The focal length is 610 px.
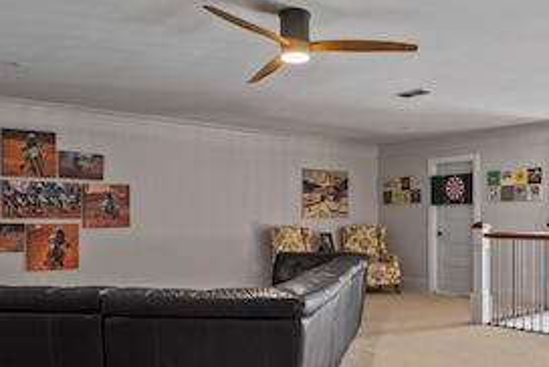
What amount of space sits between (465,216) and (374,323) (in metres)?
3.17

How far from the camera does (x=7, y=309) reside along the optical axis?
3380mm

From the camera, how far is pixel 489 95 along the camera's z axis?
6344 millimetres

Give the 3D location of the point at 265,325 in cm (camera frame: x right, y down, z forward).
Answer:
(-3, 71, 305)

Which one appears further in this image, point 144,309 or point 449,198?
point 449,198

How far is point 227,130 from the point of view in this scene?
29.2 ft

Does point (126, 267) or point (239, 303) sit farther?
point (126, 267)

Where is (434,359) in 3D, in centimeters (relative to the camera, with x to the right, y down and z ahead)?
(133, 146, 484)

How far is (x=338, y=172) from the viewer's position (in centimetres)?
995

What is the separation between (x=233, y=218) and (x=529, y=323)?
170 inches

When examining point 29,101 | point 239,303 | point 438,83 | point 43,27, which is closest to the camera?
point 239,303

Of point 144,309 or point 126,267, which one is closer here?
point 144,309

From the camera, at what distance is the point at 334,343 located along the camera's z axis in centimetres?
402

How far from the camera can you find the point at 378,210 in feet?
33.7

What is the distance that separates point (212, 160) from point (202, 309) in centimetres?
580

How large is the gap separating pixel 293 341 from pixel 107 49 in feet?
10.2

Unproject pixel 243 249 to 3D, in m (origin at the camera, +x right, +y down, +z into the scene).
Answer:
(-0.40, 0.96, 8.96)

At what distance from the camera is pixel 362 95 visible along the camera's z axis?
6.58 meters

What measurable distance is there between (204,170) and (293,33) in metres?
4.98

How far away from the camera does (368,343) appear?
18.2ft

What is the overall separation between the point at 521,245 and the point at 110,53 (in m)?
5.71

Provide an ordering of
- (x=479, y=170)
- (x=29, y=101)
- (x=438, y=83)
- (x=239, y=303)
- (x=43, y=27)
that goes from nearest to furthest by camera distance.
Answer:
(x=239, y=303) → (x=43, y=27) → (x=438, y=83) → (x=29, y=101) → (x=479, y=170)

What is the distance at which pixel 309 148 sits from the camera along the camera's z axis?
9685 millimetres
